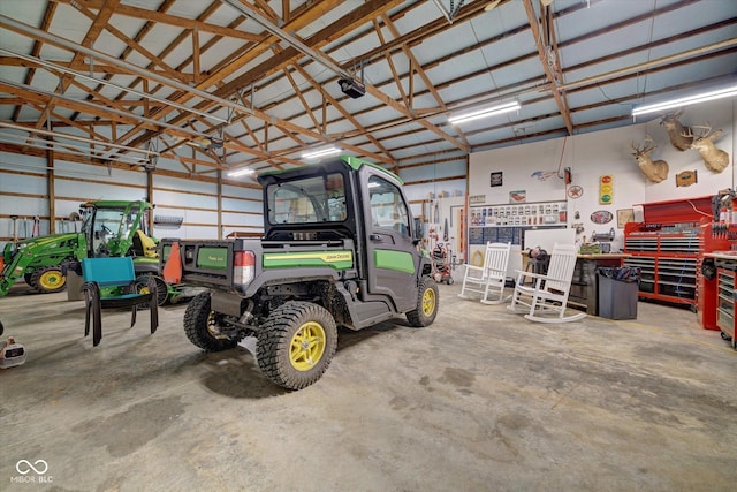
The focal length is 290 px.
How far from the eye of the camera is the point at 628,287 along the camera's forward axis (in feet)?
14.1

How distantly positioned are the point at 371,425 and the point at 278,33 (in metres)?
4.23

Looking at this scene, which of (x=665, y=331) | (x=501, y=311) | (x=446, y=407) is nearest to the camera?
(x=446, y=407)

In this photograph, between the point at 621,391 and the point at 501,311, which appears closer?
the point at 621,391

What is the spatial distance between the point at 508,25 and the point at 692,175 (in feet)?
15.1

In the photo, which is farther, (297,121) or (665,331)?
(297,121)

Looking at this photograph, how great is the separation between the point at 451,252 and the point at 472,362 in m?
6.82

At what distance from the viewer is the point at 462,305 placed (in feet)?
17.5

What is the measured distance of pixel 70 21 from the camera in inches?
179

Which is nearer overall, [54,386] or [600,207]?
[54,386]

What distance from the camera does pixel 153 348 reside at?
3025 mm

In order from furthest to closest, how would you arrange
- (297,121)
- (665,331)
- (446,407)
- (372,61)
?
(297,121) > (372,61) > (665,331) > (446,407)

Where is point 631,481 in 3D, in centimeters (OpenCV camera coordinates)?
(121, 108, 133)

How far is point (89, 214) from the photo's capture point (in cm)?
612

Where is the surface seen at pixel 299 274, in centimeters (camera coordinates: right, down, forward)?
(-54, 23, 227)

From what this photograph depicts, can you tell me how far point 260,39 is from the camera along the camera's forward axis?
173 inches

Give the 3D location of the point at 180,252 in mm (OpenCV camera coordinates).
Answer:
(-1627, 60, 2502)

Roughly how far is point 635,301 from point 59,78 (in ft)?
37.9

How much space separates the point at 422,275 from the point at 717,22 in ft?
20.1

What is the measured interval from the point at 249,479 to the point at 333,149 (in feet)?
25.9

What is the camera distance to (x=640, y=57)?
5203 mm

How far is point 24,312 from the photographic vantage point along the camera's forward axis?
457cm

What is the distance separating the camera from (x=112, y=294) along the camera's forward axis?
4832 mm
